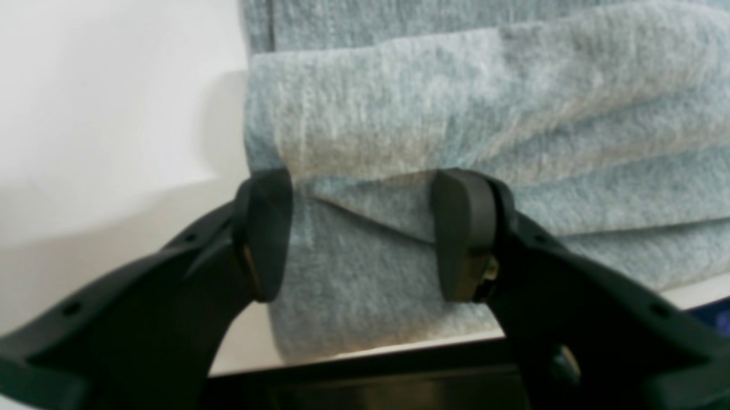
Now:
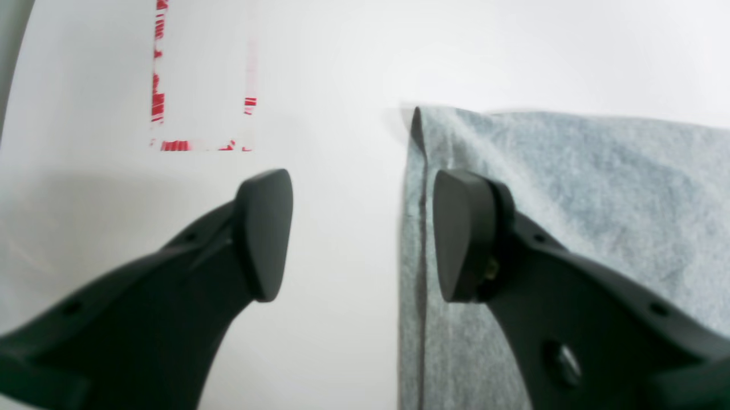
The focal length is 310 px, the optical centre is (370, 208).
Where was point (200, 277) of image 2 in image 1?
on the gripper
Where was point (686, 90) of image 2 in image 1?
out of view
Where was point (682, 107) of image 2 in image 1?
out of view
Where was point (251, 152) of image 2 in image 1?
out of view
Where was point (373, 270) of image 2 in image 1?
out of view
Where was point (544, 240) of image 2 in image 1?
on the gripper
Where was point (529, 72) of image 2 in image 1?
out of view
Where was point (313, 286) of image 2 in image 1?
out of view
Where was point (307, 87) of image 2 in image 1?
out of view
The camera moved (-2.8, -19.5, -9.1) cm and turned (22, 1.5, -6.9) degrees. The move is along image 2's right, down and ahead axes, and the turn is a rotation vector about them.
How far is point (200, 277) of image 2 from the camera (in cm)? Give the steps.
Match in image 1: it moves with the camera, so can't triangulate
Depth: about 7.1 cm
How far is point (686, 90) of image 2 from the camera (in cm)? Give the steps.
Match in image 1: out of view, so can't triangulate
Depth: about 23.6 cm
